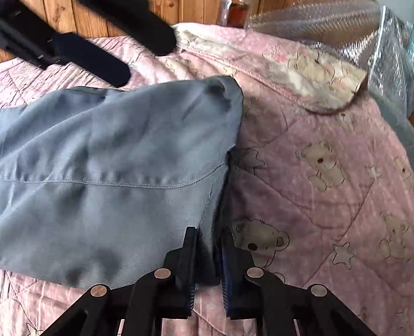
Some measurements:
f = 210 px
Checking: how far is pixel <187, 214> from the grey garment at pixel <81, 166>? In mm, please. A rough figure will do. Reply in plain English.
Estimated: 90 mm.
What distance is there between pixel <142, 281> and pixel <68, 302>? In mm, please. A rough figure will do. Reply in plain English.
About 101 mm.
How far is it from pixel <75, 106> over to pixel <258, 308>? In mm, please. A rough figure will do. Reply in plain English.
About 227 mm apart.
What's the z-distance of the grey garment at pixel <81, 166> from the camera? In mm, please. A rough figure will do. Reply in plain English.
Estimated at 138 mm.
